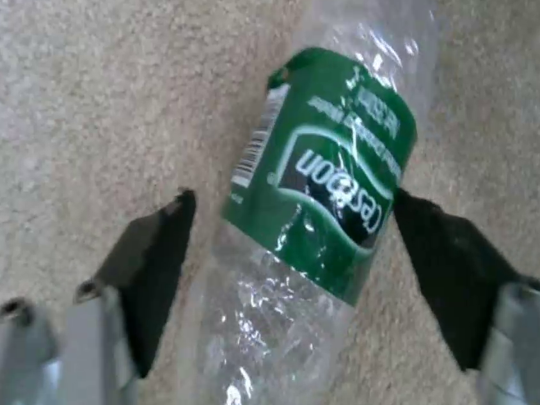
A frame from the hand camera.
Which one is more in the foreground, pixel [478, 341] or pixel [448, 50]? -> pixel [478, 341]
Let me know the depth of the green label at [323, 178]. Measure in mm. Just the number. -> 104
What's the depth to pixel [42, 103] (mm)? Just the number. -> 139
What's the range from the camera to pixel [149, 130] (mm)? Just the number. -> 146
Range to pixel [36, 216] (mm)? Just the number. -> 138
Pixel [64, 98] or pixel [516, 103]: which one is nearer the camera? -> pixel [64, 98]
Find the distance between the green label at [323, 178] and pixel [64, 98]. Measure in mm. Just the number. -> 119
